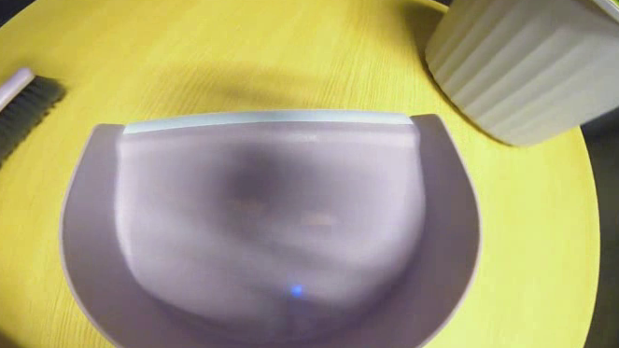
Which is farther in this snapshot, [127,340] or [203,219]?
[203,219]

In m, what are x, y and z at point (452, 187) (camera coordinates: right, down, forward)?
(0.079, 0.006, 0.152)

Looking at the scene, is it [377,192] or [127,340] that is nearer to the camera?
[127,340]

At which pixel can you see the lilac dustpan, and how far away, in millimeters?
(272, 236), 155 millimeters

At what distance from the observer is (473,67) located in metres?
0.231

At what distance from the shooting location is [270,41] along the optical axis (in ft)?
0.967

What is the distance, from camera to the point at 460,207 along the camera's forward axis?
0.464 ft

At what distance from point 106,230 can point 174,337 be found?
75 mm

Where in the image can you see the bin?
[538, 63]

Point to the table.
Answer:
[234, 31]

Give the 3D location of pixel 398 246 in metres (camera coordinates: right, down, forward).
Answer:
(0.051, 0.044, 0.158)

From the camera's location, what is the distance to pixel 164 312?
12.4 cm

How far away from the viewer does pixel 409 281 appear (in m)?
0.143

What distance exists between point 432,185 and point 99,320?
18.6cm

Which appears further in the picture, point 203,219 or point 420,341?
point 203,219

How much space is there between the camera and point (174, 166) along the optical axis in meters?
0.160

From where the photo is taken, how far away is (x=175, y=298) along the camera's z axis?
0.131 m

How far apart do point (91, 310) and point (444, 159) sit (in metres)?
0.196

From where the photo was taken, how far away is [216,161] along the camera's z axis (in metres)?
0.164

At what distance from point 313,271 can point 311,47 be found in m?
0.261
